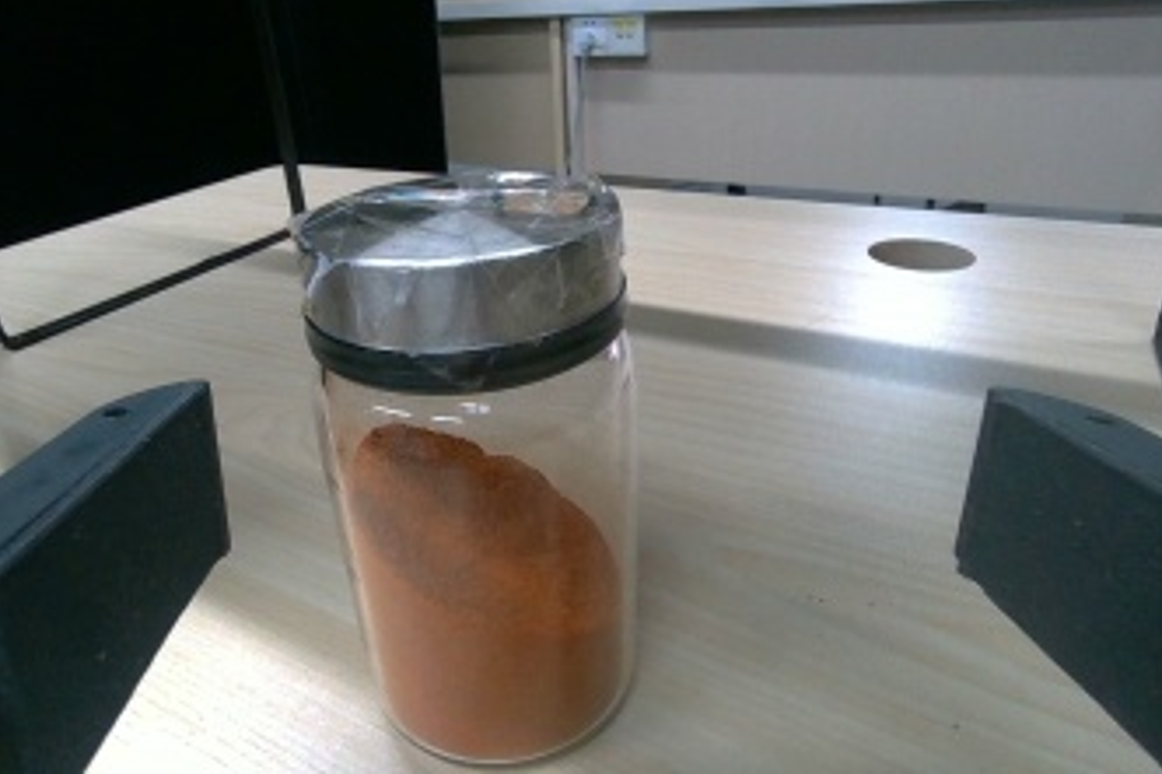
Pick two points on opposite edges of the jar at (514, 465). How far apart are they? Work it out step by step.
Physical span ≈ 7.4 cm
Edge pixels: (330, 486), (633, 452)
Apparent span = √((633 − 330)² + (486 − 452)²) = 305 px
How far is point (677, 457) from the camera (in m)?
0.33
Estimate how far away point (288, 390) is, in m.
0.41
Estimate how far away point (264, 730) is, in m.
0.22
